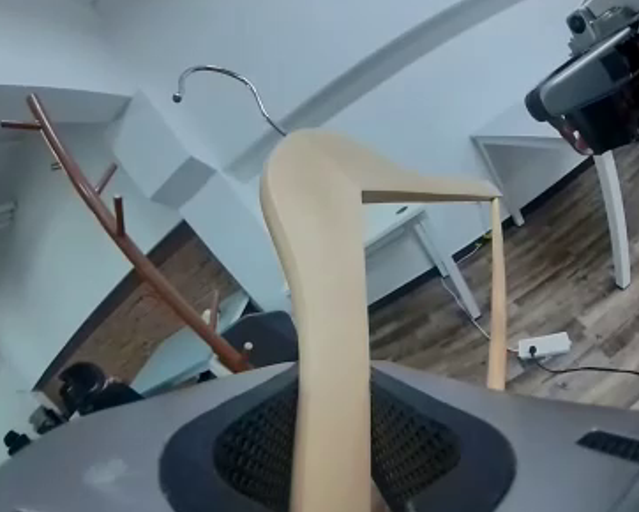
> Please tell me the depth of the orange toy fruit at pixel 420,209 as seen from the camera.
I can't spot any orange toy fruit.
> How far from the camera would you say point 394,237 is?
116.6cm.
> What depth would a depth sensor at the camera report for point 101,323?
233.7cm.
